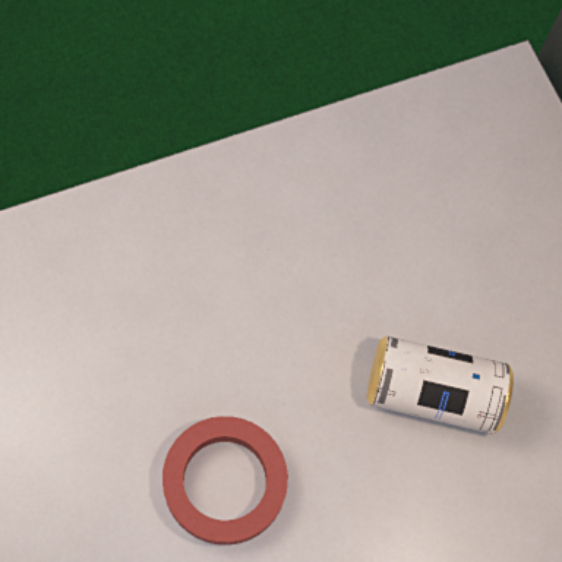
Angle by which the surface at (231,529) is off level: 0°
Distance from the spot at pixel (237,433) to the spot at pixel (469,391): 21.2 cm
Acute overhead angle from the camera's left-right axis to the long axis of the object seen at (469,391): 12°
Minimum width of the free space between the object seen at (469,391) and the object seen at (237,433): 9.3 cm
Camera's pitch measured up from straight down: 21°
